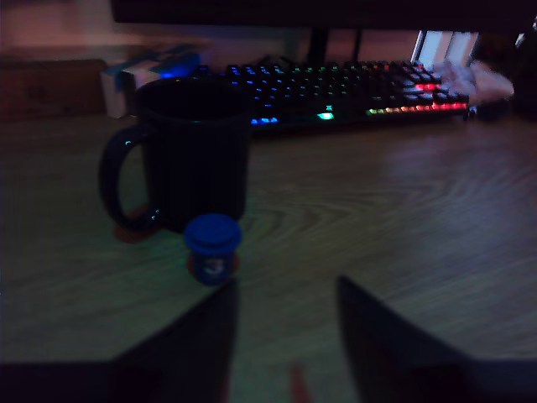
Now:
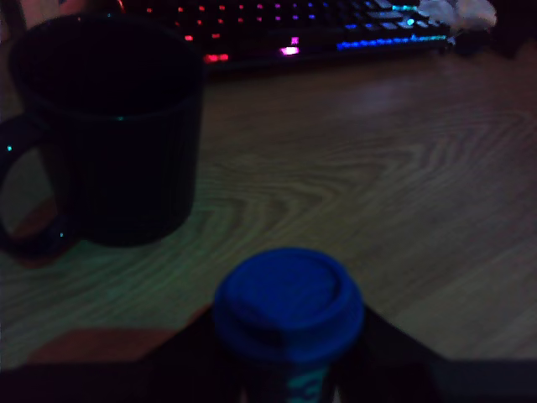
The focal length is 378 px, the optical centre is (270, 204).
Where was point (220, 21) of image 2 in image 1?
[271, 97]
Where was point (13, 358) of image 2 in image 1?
[109, 293]
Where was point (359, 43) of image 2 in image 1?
[385, 110]
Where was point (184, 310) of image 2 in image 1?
[232, 276]
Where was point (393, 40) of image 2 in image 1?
[415, 108]
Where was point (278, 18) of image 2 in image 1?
[316, 94]
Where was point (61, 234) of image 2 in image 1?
[152, 217]
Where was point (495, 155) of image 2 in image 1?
[515, 190]
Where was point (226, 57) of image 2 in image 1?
[276, 120]
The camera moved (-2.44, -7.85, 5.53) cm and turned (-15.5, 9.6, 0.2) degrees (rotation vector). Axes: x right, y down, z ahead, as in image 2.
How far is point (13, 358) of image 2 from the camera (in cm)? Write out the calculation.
In image 1: (109, 293)
Lens distortion: small
Without the rotation = (109, 293) rotated by (15.5, -9.6, -0.2) degrees = (34, 193)
Shift in y = 193 - 358 = -165 px
Pixels from centre = 193 - 204 = -11 px
Depth = (focal length · move down - pixels from centre · move ahead) / shift = (378 · (-7.85) - (-11) · 5.53) / (-165) = (-2967.3 - (-60.83)) / (-165) = -2906.47 / (-165) = 17.6 cm
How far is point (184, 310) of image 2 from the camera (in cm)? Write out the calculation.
In image 1: (232, 276)
Lens distortion: small
Without the rotation = (232, 276) rotated by (15.5, -9.6, -0.2) degrees = (167, 173)
Shift in y = 173 - 310 = -137 px
Pixels from centre = 173 - 204 = -31 px
Depth = (focal length · move down - pixels from centre · move ahead) / shift = (378 · (-7.85) - (-31) · 5.53) / (-137) = (-2967.3 - (-171.43)) / (-137) = -2795.87 / (-137) = 20.4 cm
